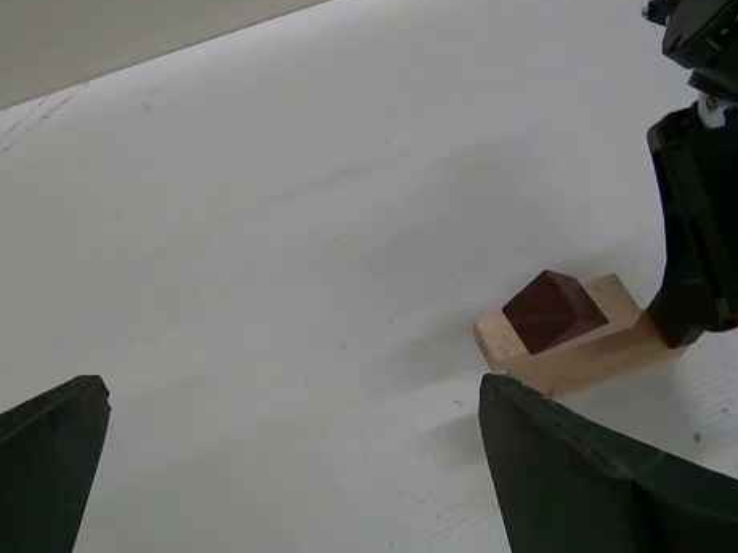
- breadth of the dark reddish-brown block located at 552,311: 37 millimetres
